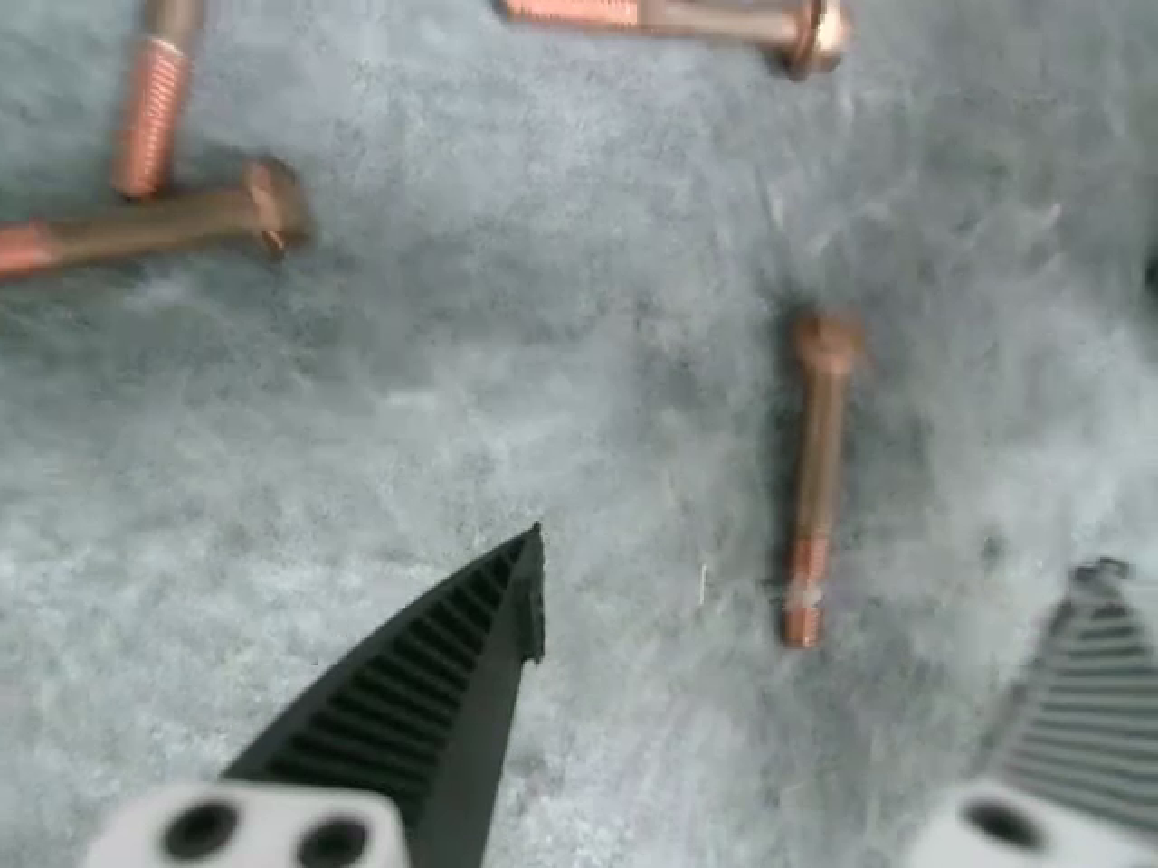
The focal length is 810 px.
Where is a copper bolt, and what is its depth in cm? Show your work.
Location: (813, 474)
Opposite edges: (814, 645), (827, 316)
Span in pixels = sqrt((827 - 814)^2 + (645 - 316)^2) = 329 px
Physical span: about 7.5 cm
Depth = focal length * physical span / span in pixels = 810 * 7.5 / 329 = 18.5 cm
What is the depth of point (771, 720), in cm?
19.2
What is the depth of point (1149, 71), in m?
0.205
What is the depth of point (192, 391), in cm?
16.6
